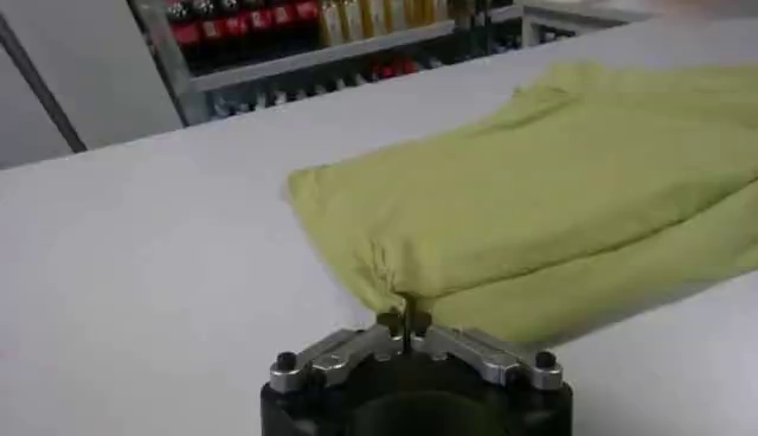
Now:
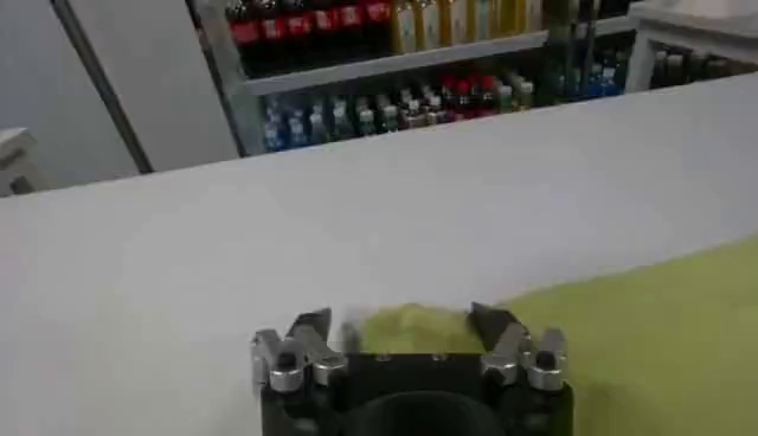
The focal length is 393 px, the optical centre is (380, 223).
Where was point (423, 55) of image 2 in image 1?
[350, 46]
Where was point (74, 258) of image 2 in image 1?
[77, 196]
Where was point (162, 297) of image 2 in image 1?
[153, 204]
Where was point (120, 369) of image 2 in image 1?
[133, 237]
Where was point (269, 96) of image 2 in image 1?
[215, 93]
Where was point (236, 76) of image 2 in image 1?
[182, 74]
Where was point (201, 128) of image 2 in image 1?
[151, 131]
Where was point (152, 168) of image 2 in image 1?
hidden
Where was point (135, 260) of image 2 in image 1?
[126, 190]
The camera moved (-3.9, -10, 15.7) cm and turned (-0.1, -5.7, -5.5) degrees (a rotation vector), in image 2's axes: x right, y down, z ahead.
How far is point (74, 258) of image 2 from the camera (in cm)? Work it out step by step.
Same point in image 1: (77, 196)
Lens distortion: small
Corrected for the turn = (77, 196) rotated by (0.1, 5.7, 5.5) degrees = (139, 172)
Parallax in y = 172 − 258 = -86 px
Pixels from centre = 172 − 223 = -51 px
Depth = (focal length × move down − pixels from centre × move ahead) / parallax = (393 × (-10) − (-51) × 15.7) / (-86) = (-3930 − (-800.7)) / (-86) = -3129.3 / (-86) = 36.4 cm
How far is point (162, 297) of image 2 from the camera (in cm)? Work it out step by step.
Same point in image 1: (153, 204)
Lens distortion: small
Corrected for the turn = (153, 204) rotated by (0.1, 5.7, 5.5) degrees = (205, 185)
Parallax in y = 185 − 297 = -112 px
Pixels from centre = 185 − 223 = -38 px
Depth = (focal length × move down − pixels from centre × move ahead) / parallax = (393 × (-10) − (-38) × 15.7) / (-112) = (-3930 − (-596.6)) / (-112) = -3333.4 / (-112) = 29.8 cm
